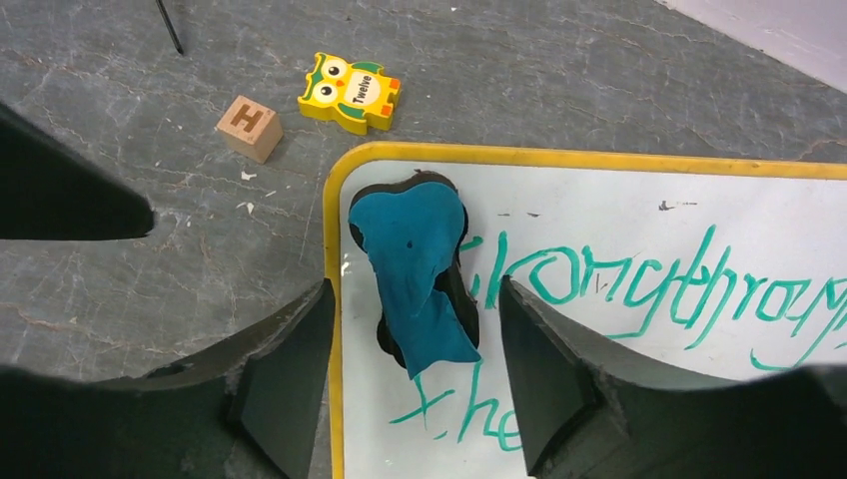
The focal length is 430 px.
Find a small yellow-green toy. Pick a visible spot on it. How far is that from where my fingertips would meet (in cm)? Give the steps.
Where the fingertips would meet: pixel (416, 289), depth ~ 15.0 cm
Small yellow-green toy: pixel (351, 95), depth ~ 32.1 cm
Forward = object depth - fingertip depth = 32.1 - 15.0 = 17.1 cm
Right of the fingertips ~ -5.1 cm
Down from the fingertips ~ -12.5 cm
Total distance = sqrt(forward**2 + right**2 + down**2) = sqrt(17.1**2 + (-5.1)**2 + (-12.5)**2) = 21.8 cm
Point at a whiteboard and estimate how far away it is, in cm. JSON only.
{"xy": [689, 261], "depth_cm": 18.1}
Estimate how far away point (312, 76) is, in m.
0.323
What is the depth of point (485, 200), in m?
0.161
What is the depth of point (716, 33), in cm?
40.9
